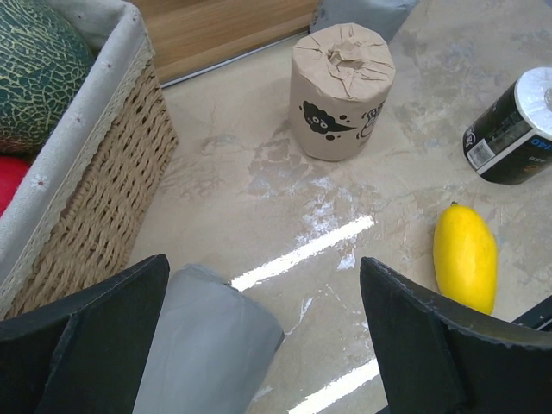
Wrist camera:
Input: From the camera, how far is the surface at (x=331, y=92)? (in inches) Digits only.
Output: 12.6
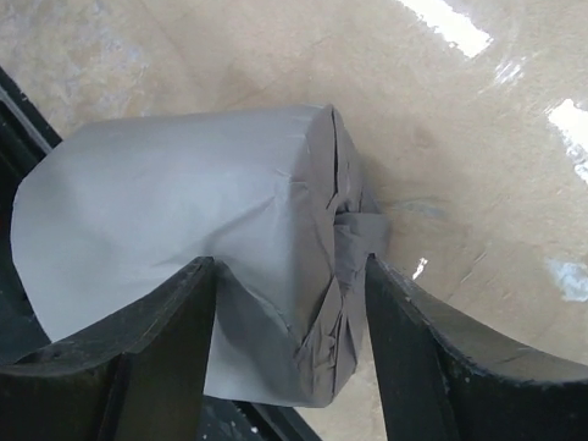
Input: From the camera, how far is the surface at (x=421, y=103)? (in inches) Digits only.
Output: 8.4
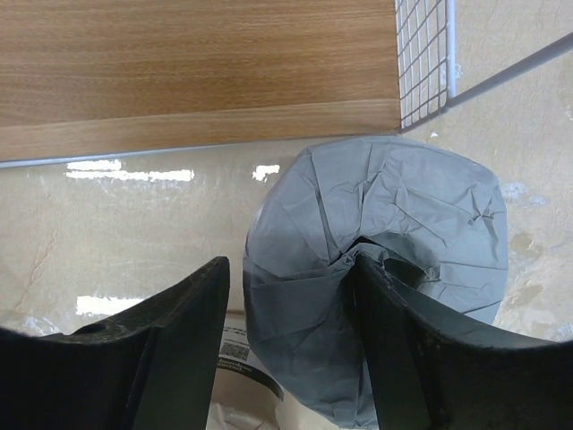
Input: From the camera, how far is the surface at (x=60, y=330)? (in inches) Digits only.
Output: 9.5
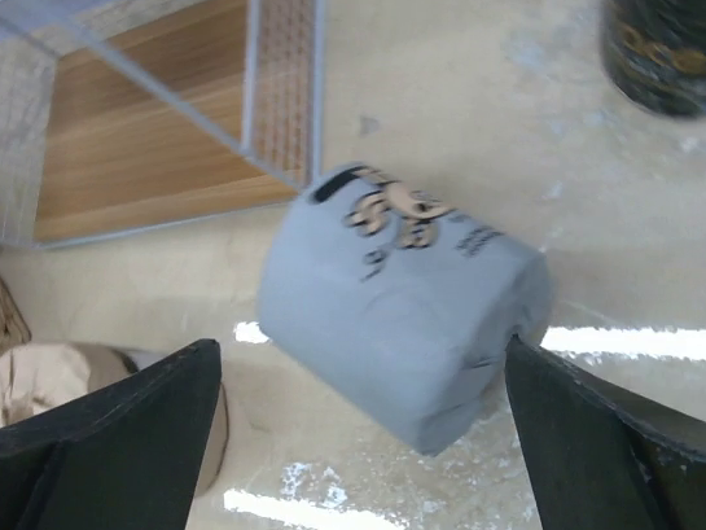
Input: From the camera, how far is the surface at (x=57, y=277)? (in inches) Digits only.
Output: 18.4
